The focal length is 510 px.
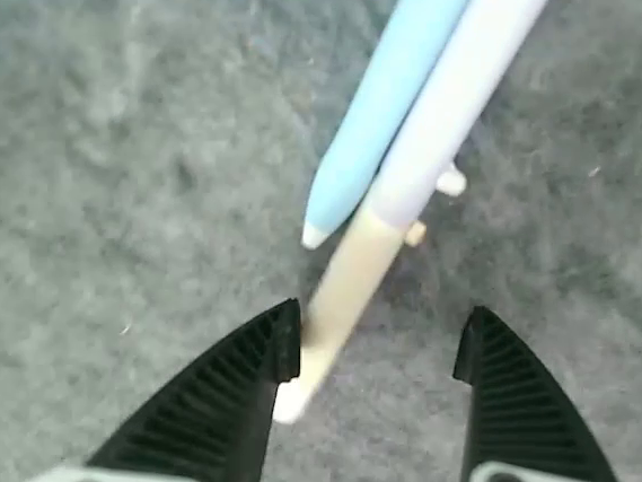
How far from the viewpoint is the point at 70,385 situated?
142 mm

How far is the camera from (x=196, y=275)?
0.12 m

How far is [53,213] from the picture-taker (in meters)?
0.12

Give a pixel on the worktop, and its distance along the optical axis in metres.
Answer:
(111, 137), 0.110 metres

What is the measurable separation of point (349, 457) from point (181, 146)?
98 mm

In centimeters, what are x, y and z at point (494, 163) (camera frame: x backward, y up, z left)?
(-10.7, 1.7, -3.7)

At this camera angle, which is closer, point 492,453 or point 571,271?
point 492,453

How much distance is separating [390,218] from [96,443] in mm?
112

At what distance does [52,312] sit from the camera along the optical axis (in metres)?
0.13

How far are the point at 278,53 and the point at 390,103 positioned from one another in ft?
0.08

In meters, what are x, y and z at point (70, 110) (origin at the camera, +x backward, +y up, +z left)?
(-0.108, 0.027, 0.052)

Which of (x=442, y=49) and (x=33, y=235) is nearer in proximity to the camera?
(x=442, y=49)

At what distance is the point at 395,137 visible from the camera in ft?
0.33

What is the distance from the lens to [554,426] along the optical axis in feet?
0.29

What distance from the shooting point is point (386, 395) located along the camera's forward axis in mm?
136

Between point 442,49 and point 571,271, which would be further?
point 571,271

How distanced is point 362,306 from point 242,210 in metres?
0.04

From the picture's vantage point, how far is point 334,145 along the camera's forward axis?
0.10 metres
